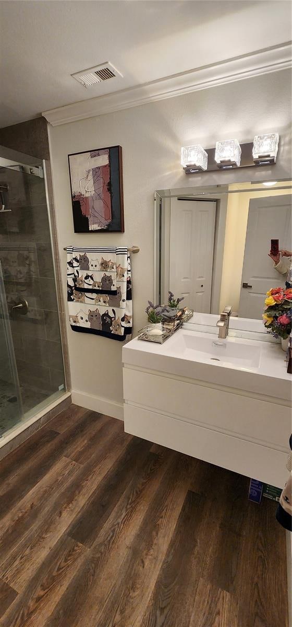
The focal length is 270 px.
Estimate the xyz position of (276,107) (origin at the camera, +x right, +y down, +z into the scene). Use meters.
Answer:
(0.62, -0.97, 1.29)

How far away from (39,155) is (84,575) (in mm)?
2442

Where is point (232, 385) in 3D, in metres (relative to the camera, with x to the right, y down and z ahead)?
(0.39, 0.32, 1.21)

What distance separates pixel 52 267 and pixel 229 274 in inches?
53.0

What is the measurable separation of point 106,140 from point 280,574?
2.44 metres

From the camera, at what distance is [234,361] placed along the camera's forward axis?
58.6 inches

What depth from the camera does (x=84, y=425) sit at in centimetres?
214

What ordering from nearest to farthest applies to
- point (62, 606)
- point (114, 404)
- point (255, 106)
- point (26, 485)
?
1. point (62, 606)
2. point (255, 106)
3. point (26, 485)
4. point (114, 404)

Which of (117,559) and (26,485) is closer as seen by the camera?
(117,559)

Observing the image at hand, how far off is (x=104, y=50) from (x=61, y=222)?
105 centimetres

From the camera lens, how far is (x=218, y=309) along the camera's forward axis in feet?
5.38

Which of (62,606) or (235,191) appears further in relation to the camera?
(235,191)

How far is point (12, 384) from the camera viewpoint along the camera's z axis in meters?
2.12

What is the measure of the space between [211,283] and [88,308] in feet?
2.96

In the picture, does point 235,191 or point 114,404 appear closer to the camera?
point 235,191

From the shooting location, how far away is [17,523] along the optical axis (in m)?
1.39

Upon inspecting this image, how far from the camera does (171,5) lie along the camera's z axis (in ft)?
3.24

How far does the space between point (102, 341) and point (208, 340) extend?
2.86 ft

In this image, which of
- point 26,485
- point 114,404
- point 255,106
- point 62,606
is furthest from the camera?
point 114,404

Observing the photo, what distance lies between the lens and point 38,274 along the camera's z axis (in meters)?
2.11

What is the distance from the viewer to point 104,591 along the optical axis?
1126mm

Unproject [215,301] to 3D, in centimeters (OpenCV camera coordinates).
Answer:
(42, -7, 165)

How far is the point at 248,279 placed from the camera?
5.00 feet
